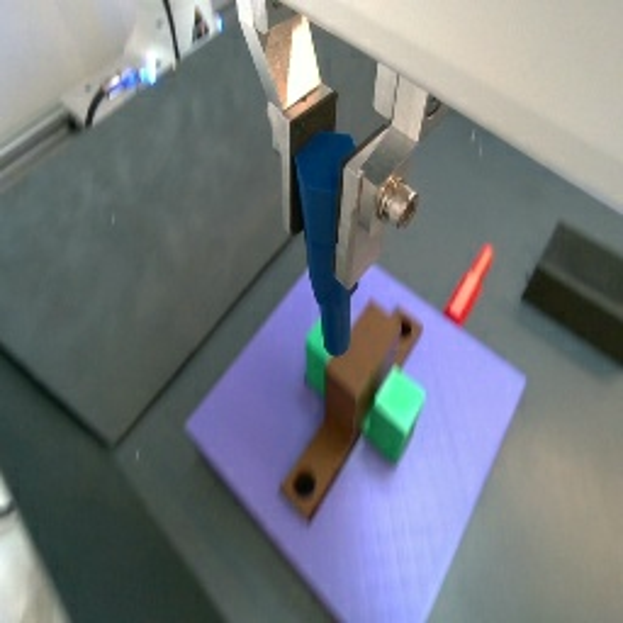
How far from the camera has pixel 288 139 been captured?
125 mm

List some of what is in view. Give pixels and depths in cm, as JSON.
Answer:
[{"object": "dark fixture", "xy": [580, 288], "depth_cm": 40.9}, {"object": "brown bar", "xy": [339, 419], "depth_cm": 31.8}, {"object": "lavender board", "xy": [463, 402], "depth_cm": 34.9}, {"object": "red peg", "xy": [470, 283], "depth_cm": 45.2}]

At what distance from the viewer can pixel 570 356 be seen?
0.43 meters

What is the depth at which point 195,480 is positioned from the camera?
15.09 inches

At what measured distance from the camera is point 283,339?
0.39 m

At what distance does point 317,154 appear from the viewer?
13.0cm

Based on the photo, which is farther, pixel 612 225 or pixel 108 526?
pixel 612 225

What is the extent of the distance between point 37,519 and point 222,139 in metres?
0.35

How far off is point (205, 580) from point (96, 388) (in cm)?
18.2

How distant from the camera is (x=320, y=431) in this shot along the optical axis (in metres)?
0.33

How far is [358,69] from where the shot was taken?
0.58m

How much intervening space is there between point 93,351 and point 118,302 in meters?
0.04

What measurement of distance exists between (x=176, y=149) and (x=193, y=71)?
0.240ft

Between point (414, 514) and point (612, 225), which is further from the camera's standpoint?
point (612, 225)

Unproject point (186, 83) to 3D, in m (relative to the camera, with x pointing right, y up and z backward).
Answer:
(-0.136, 0.199, -0.436)

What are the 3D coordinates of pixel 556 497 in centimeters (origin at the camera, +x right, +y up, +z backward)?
(24.0, -13.1, -36.0)

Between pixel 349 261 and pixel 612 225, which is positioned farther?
pixel 612 225

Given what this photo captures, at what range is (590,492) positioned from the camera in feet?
1.18
